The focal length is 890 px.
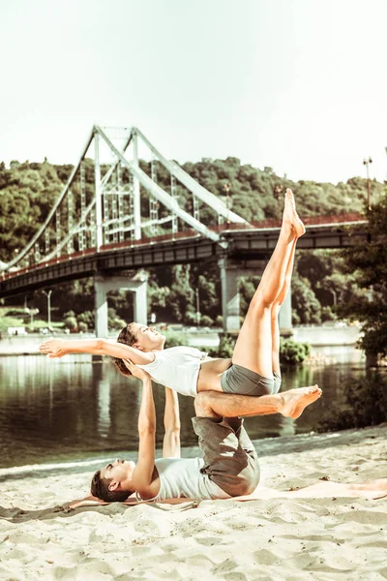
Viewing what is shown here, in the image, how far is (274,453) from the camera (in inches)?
376

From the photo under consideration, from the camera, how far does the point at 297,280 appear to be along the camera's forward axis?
6394 cm

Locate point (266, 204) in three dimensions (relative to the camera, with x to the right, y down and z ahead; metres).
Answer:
(5.57, -6.53, 68.06)

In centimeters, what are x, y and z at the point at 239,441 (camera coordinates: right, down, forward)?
(25, 81, 481)

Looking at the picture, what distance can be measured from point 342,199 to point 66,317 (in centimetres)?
2429

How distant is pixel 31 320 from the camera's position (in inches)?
2403

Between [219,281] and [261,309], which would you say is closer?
[261,309]

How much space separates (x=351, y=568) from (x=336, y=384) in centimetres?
2363

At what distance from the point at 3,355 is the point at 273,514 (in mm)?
43273

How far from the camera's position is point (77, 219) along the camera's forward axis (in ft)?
222

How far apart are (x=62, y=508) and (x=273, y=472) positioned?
212 cm

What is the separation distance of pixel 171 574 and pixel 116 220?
51.1m

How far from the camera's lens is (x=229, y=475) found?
4770mm

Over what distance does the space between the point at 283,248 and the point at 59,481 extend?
428 centimetres

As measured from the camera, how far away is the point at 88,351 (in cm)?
463

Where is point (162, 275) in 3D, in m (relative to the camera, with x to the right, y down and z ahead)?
(-2.30, -1.10, 65.25)

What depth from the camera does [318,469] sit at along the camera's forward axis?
673cm

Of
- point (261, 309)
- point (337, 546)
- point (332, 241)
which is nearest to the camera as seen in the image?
point (337, 546)

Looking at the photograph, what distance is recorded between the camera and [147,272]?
6456cm

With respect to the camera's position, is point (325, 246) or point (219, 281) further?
point (219, 281)

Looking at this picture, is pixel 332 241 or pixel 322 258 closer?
pixel 332 241

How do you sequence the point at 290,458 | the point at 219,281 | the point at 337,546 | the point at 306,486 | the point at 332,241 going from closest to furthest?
the point at 337,546, the point at 306,486, the point at 290,458, the point at 332,241, the point at 219,281

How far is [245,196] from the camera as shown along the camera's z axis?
6850 cm
